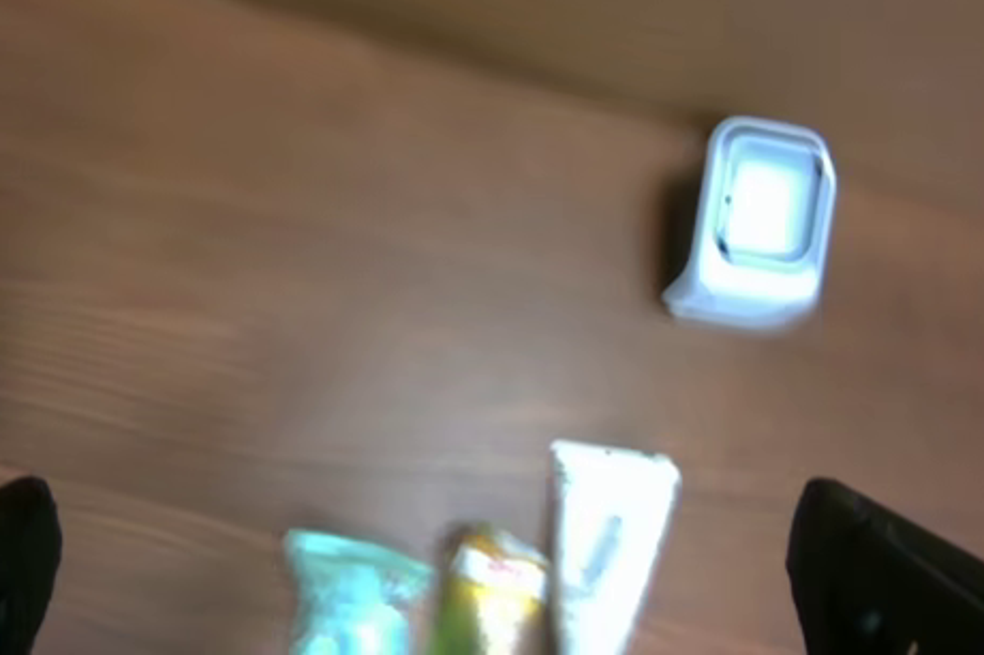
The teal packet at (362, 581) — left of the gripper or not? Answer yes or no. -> yes
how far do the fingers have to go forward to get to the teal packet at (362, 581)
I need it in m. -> Ignoring sideways offset, the teal packet at (362, 581) is ahead of the fingertips along the tool axis by 0.222 metres.
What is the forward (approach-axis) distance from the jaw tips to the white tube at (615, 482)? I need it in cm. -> The forward offset of the white tube at (615, 482) from the gripper's fingertips along the tool axis is 27.3 centimetres.
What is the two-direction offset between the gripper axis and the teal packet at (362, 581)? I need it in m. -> The in-plane displacement from the gripper axis to the teal packet at (362, 581) amounts to 0.029 metres to the left and 0.279 metres down.
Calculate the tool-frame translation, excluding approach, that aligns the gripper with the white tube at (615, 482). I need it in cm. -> Aligning the claw with the white tube at (615, 482) in the tool frame takes 13.2 centimetres to the right and 24.9 centimetres down.
